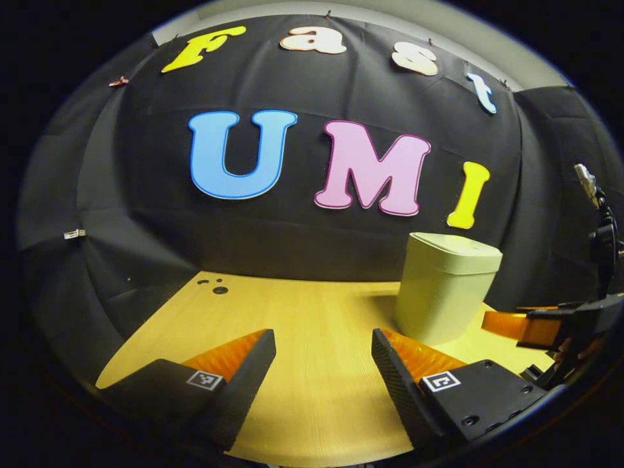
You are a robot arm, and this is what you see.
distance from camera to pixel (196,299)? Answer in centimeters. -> 56.1 cm
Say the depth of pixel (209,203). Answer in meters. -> 0.623 m
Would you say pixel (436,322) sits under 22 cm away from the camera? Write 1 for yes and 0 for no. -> 0
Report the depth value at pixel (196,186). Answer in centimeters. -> 59.1 cm
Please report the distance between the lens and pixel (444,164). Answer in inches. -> 23.5 in
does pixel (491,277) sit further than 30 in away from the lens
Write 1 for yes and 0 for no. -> 0
